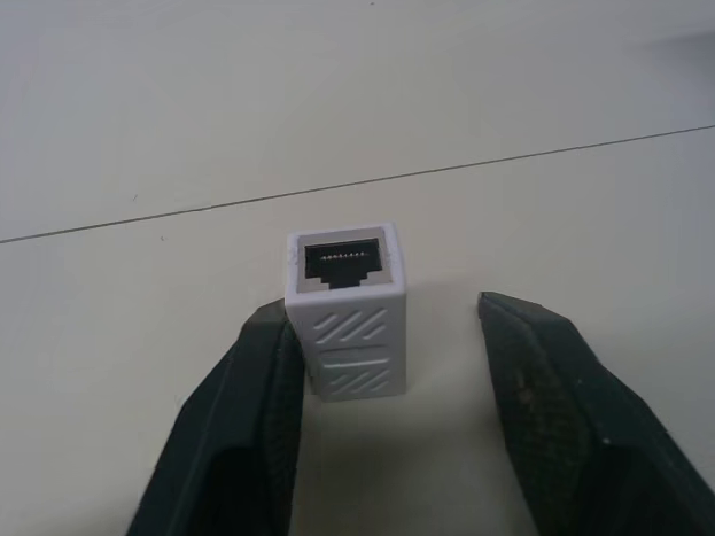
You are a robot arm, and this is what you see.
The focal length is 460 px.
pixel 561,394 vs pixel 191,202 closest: pixel 561,394
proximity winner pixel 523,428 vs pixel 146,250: pixel 523,428
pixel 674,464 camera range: 0.059 m
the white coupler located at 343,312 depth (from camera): 0.078 m
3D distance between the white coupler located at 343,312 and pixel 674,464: 0.052 m
